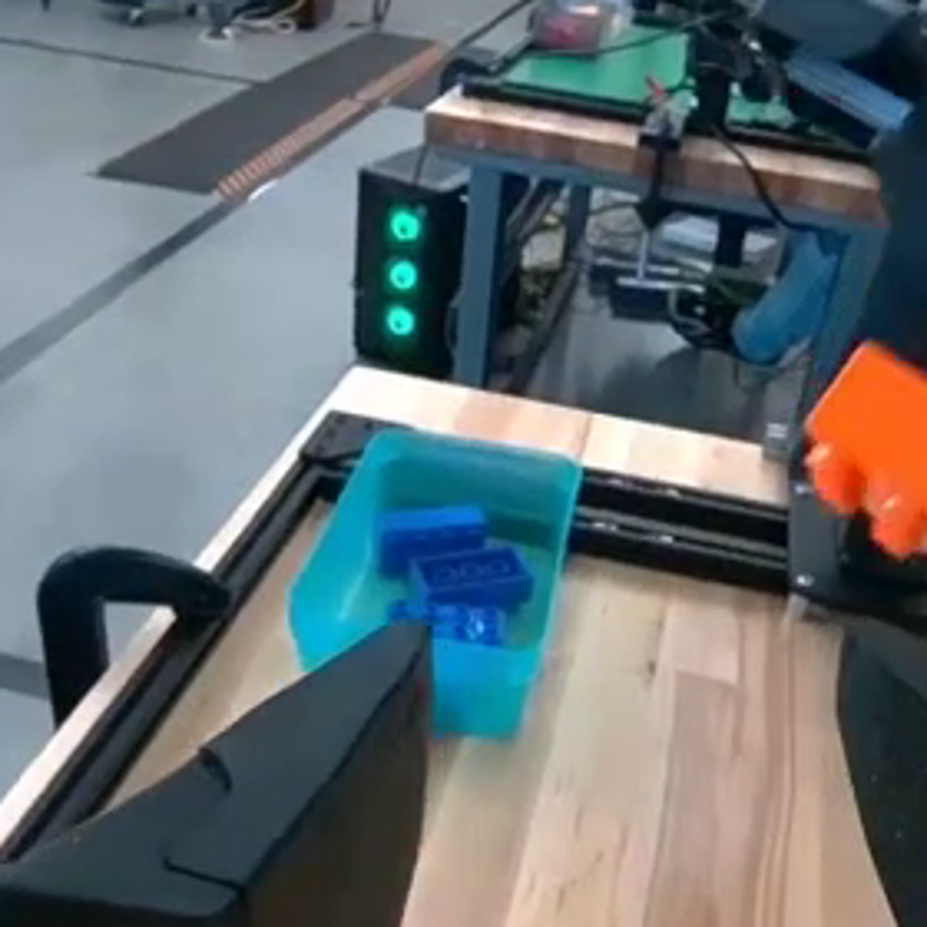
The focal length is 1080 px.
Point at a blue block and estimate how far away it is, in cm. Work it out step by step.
Location: (412, 531)
Edge pixels: (379, 543), (485, 535)
Apparent size = √((485 − 379)² + (543 − 535)²) = 106 px
True size ≈ 6.1 cm
Distance from the camera = focal length × true size / apparent size = 1080 × 6.1 / 106 = 62.2 cm
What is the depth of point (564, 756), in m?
0.535
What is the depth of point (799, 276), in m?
2.261
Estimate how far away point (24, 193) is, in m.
3.459
